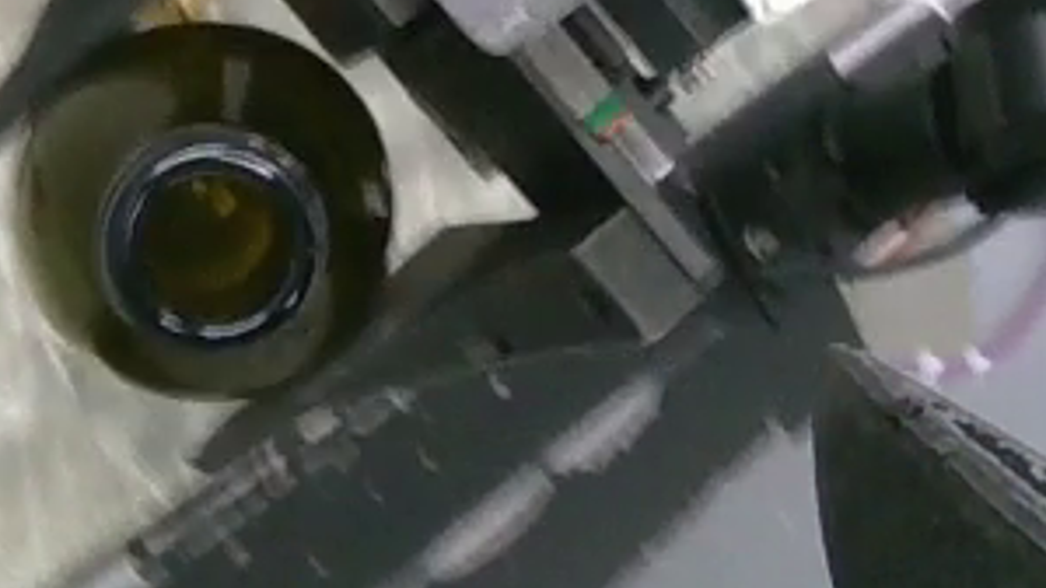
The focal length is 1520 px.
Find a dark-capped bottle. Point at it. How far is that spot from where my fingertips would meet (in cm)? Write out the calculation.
Where the fingertips would meet: pixel (378, 376), depth ≈ 14.9 cm
Dark-capped bottle: pixel (201, 197), depth ≈ 27.1 cm
Ahead = object depth - fingertip depth = 27.1 - 14.9 = 12.2 cm
Right of the fingertips ≈ -3.7 cm
Down from the fingertips ≈ -1.8 cm
Straight-line distance = √(ahead² + right² + down²) = √(12.2² + (-3.7)² + (-1.8)²) = 12.9 cm
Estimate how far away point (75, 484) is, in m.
0.449
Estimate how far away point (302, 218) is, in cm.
27.0
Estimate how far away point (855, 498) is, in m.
0.133
